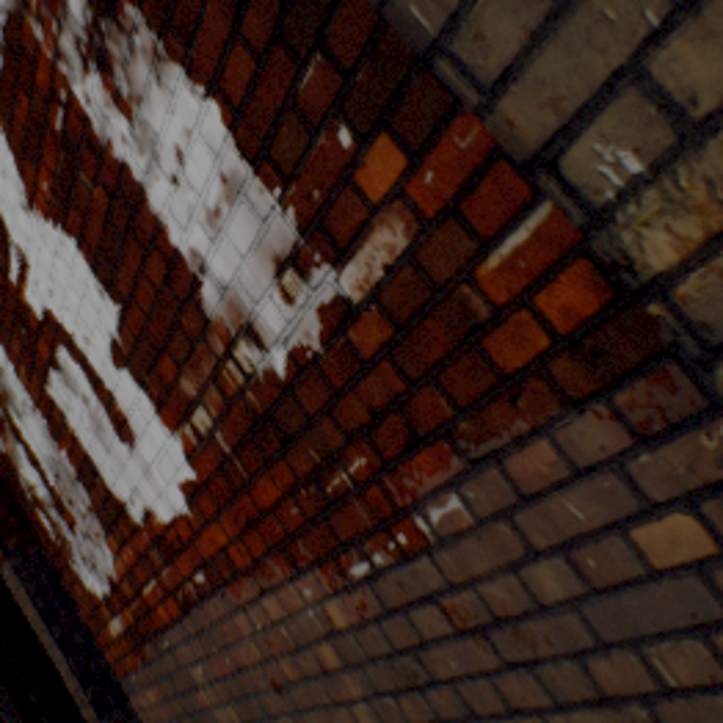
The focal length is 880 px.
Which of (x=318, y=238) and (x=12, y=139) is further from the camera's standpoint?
(x=12, y=139)

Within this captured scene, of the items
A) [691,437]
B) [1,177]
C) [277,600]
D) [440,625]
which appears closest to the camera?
[691,437]

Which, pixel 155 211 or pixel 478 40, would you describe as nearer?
pixel 478 40

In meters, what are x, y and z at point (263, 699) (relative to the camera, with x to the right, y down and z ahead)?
(-0.37, 1.16, 3.18)

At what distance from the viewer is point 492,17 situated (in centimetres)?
98

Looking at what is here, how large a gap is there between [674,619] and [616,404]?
0.37 m

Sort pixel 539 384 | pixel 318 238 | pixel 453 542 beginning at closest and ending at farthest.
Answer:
1. pixel 539 384
2. pixel 318 238
3. pixel 453 542

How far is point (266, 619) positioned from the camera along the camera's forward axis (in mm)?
2834

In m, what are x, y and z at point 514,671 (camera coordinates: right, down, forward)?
(0.29, 0.62, 1.92)

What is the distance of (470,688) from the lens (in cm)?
208

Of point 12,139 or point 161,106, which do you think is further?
point 12,139

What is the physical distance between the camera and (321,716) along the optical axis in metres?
2.83

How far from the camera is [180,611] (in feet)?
11.4

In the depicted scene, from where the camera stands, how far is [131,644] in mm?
4342

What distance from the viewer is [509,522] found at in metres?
1.71

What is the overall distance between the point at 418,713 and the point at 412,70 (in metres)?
1.63

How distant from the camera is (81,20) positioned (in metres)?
2.04

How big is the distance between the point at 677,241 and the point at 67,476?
137 inches

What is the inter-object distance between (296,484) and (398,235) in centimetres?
92

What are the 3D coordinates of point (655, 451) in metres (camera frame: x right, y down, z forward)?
(0.41, 0.12, 1.38)

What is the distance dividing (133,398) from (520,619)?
1.54m

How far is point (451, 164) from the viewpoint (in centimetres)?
140

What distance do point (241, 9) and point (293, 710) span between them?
2.27 m
